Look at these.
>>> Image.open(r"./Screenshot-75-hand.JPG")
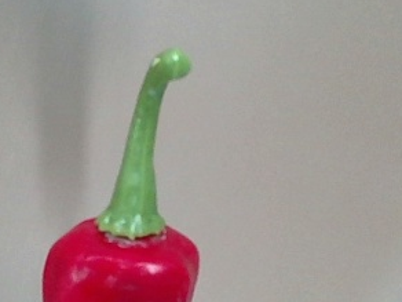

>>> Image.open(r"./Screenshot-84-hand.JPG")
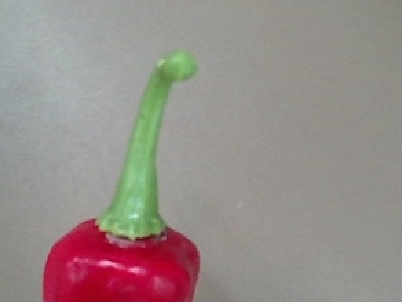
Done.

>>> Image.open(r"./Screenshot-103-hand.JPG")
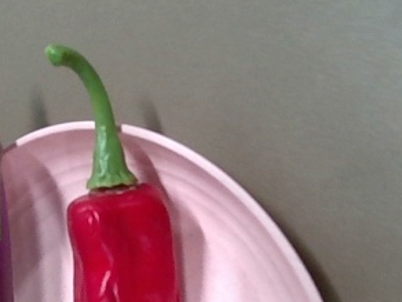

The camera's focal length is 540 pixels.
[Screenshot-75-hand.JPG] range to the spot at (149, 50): 35 cm
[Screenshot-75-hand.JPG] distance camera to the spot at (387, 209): 41 cm
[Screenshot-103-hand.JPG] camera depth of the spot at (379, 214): 17 cm
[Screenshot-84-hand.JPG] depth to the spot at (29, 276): 30 cm
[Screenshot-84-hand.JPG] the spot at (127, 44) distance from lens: 32 cm
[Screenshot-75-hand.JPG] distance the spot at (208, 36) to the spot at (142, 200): 24 cm
